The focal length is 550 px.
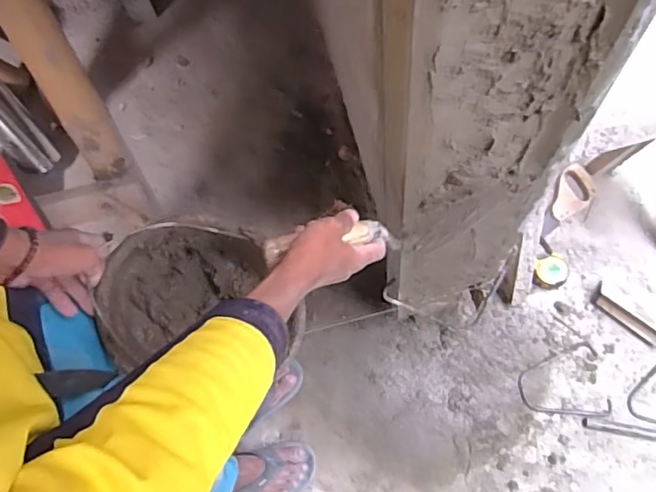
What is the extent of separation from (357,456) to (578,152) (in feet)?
2.49

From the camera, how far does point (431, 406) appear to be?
1208mm

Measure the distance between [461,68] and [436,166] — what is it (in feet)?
0.48

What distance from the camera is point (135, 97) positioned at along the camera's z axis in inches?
61.56

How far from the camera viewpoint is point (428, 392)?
1221 mm

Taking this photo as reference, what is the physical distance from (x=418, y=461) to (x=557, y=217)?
0.65 m

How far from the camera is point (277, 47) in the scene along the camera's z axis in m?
1.53

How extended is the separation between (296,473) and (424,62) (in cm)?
98.2

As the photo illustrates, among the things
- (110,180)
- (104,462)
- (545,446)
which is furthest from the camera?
(545,446)

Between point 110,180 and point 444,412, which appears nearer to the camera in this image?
point 110,180

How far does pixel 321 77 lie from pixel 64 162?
0.72 m

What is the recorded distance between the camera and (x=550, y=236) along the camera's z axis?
130.1 cm

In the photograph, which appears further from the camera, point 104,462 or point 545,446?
point 545,446

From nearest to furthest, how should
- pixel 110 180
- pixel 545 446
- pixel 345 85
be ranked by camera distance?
pixel 110 180 → pixel 545 446 → pixel 345 85

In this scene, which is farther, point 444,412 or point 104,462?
point 444,412

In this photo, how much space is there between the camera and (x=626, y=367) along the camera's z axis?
118.1cm

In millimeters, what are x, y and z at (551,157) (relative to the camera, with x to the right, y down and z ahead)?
(249, -99, 609)

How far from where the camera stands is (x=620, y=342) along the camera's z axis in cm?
119.9

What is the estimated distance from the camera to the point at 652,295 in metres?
1.23

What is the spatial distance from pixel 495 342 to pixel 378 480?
1.297ft

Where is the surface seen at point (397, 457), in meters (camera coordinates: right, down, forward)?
(0.149, 0.453, 1.174)

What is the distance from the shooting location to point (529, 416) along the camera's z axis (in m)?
1.17

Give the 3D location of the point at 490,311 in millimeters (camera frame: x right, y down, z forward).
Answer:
(376, 150, 1263)
